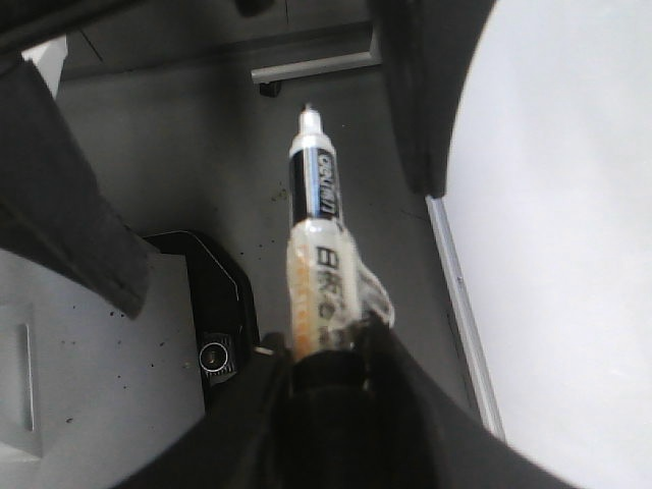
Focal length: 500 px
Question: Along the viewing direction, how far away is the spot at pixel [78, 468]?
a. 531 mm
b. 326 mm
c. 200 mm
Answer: a

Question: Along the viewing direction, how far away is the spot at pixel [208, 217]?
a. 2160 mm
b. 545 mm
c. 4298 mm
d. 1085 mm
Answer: d

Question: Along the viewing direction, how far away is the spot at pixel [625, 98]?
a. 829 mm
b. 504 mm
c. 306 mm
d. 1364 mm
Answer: c

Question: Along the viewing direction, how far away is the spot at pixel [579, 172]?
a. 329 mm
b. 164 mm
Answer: a

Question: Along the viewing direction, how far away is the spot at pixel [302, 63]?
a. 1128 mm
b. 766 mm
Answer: a

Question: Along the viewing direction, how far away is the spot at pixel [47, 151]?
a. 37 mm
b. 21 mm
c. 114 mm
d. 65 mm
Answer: c

